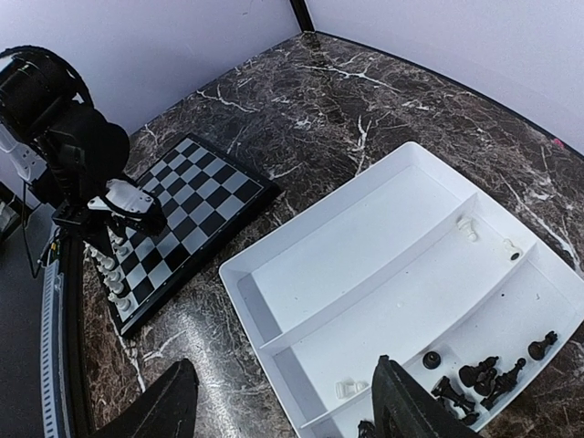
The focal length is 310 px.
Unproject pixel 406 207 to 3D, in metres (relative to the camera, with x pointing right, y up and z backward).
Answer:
(0.135, 0.013, -0.326)

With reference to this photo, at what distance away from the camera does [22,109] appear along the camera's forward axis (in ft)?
0.701

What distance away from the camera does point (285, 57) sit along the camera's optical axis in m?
0.685

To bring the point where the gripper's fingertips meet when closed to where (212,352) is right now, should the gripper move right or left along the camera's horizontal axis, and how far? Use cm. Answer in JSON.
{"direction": "left", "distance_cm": 7.6}

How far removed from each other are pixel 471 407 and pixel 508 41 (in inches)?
17.51

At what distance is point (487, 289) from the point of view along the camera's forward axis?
0.242 metres

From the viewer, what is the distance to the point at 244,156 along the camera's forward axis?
48.9 cm

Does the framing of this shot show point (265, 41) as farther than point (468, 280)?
Yes

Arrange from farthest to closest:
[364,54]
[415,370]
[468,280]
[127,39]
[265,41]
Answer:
[265,41]
[127,39]
[364,54]
[468,280]
[415,370]

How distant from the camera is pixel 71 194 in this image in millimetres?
312

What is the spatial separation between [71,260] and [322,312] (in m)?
0.500

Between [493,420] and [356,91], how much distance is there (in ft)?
1.634

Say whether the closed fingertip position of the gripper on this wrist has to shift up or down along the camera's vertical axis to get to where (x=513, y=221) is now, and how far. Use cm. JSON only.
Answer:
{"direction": "up", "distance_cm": 5.0}

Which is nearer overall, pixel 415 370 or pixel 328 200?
pixel 415 370

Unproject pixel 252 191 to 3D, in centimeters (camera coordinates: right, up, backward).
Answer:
(-4.1, 3.7, -40.7)

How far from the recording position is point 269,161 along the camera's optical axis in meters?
0.457

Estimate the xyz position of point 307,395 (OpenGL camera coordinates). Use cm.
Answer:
(2.1, -15.6, -24.7)

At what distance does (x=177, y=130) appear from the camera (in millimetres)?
643

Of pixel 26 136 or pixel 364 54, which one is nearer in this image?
pixel 26 136

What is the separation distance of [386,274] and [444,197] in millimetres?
116

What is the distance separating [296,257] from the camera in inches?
13.38

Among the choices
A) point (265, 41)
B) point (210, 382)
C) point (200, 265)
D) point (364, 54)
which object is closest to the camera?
point (210, 382)

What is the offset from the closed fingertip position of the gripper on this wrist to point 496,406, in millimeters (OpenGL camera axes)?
(165, -93, -80)

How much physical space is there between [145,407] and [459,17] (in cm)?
55.4

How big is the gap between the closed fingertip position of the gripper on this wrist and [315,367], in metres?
0.188

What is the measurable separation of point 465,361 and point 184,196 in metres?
0.415

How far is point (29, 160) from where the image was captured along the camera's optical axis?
460mm
